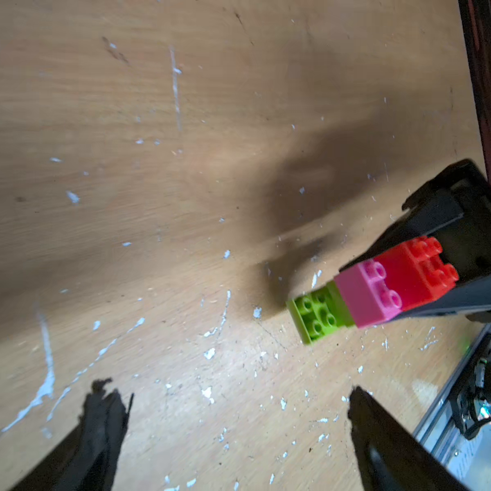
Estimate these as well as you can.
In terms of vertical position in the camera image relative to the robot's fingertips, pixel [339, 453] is further down.
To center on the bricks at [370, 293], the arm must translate right.
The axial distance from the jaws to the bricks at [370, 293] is 7.6 cm.
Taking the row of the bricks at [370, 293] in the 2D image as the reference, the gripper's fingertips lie below it.
